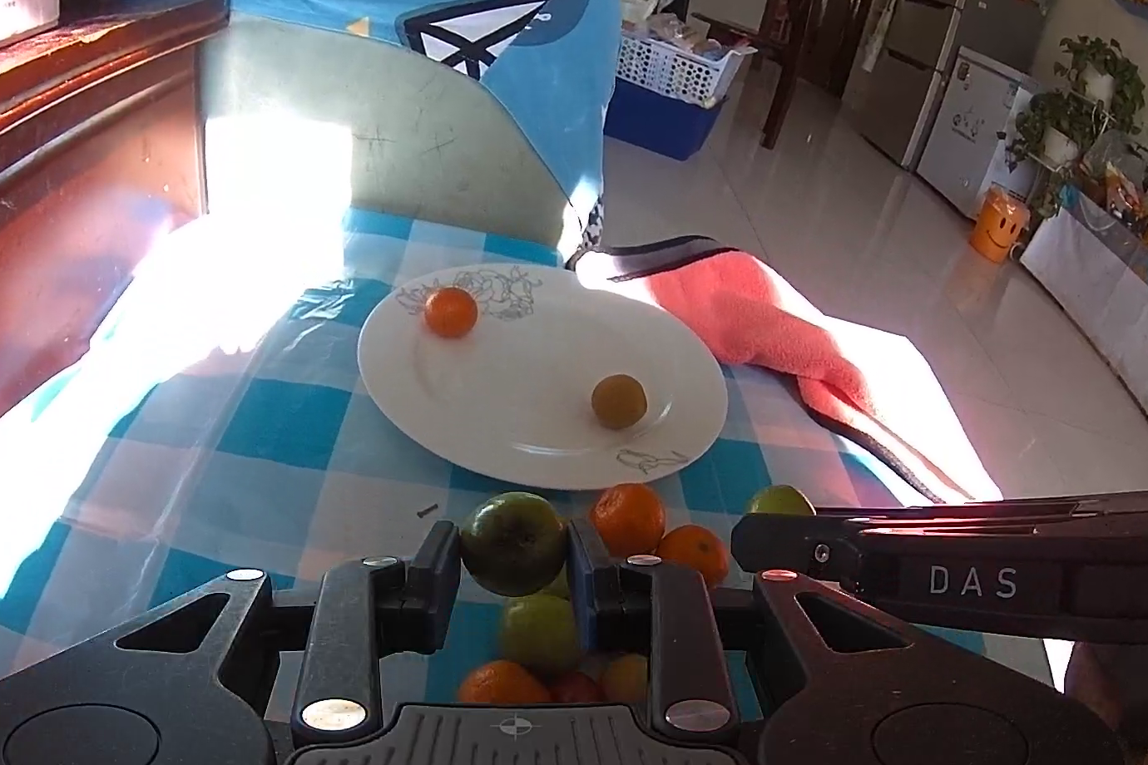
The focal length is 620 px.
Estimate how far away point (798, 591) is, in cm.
8.7
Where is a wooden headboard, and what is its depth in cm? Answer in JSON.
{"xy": [18, 160], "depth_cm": 21.9}
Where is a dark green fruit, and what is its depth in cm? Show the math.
Location: (512, 542)
Endpoints: (514, 492), (514, 598)
Apparent size = 598 - 492 = 106 px
True size ≈ 2.5 cm
Distance from the camera = focal length * true size / apparent size = 620 * 2.5 / 106 = 14.6 cm
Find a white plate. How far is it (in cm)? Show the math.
Location: (517, 410)
Endpoints: (371, 312), (709, 447)
Apparent size = sqrt((709 - 371)^2 + (447 - 312)^2) = 364 px
True size ≈ 20.1 cm
Distance from the camera = focal length * true size / apparent size = 620 * 20.1 / 364 = 34.2 cm
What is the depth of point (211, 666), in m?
0.065
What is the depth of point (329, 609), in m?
0.085
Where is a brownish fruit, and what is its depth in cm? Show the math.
Location: (618, 401)
Endpoints: (594, 414), (644, 389)
Apparent size = sqrt((644 - 594)^2 + (414 - 389)^2) = 56 px
True size ≈ 2.8 cm
Distance from the camera = focal length * true size / apparent size = 620 * 2.8 / 56 = 31.0 cm
